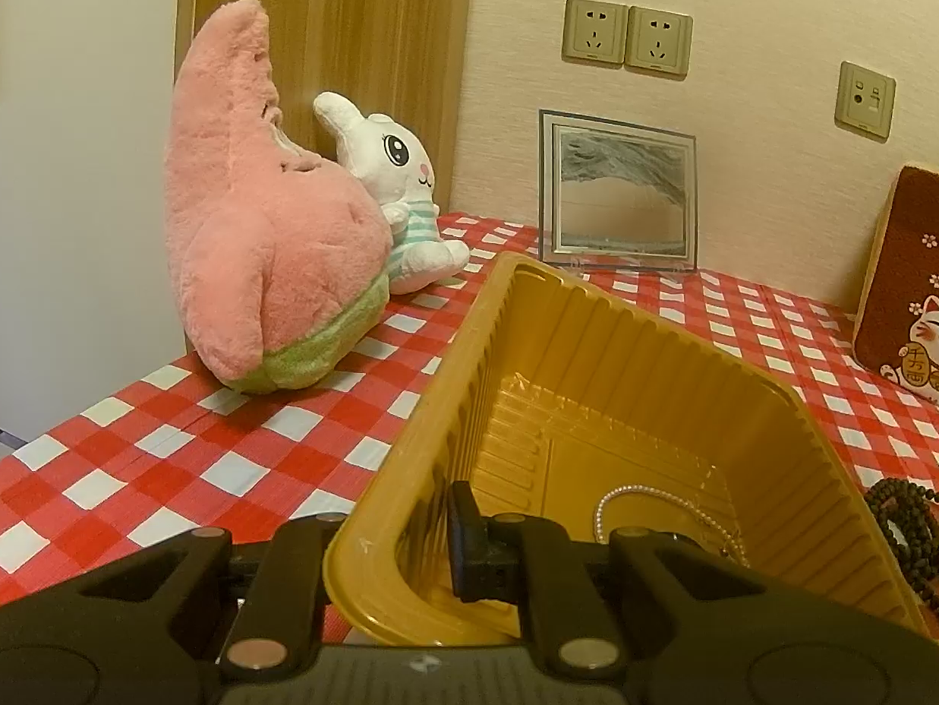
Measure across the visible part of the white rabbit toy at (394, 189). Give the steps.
Physical size ≈ 16.1 cm
Edge pixels: (362, 113), (434, 282)
Apparent size = √((434 - 362)² + (282 - 113)²) = 184 px
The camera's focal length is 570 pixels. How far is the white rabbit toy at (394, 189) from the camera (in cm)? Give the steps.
Depth = focal length × physical size / apparent size = 570 × 16.1 / 184 = 49.9 cm
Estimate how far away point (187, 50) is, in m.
0.313
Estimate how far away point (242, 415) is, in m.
0.326
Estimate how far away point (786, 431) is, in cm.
28.1
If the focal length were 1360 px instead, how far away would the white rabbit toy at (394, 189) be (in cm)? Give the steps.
Depth = focal length × physical size / apparent size = 1360 × 16.1 / 184 = 119.0 cm
